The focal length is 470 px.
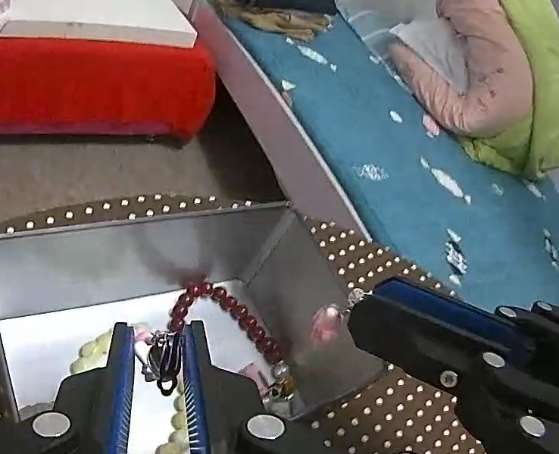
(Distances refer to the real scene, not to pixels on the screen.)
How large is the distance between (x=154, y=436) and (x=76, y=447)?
133 millimetres

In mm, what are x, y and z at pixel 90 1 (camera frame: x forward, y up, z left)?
(1096, 621, 485)

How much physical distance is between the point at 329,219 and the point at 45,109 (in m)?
0.774

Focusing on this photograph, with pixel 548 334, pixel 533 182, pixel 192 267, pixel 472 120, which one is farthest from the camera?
pixel 533 182

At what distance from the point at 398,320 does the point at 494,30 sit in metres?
1.460

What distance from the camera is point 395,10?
1.812m

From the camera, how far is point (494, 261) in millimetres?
1039

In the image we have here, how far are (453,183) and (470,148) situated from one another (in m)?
0.275

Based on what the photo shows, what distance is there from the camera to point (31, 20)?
3.044 feet

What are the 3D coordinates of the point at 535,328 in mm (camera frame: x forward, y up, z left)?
(148, -35, -95)

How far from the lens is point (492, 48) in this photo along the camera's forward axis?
50.23 inches

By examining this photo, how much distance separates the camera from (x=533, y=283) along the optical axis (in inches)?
42.28

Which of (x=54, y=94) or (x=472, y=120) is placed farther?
(x=472, y=120)

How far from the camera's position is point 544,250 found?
48.20 inches

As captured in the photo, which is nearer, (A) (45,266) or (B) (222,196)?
(A) (45,266)

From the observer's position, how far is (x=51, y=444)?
0.068m

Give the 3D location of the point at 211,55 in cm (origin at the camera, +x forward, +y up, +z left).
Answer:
(135.8, 52.3, 19.1)

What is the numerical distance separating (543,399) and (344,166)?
904mm

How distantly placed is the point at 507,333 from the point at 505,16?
4.876 feet

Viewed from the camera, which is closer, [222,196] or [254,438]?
[254,438]

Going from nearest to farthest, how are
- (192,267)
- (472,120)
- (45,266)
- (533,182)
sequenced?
(45,266) < (192,267) < (472,120) < (533,182)

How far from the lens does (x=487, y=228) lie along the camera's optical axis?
1.122 m

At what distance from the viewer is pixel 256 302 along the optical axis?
258 mm
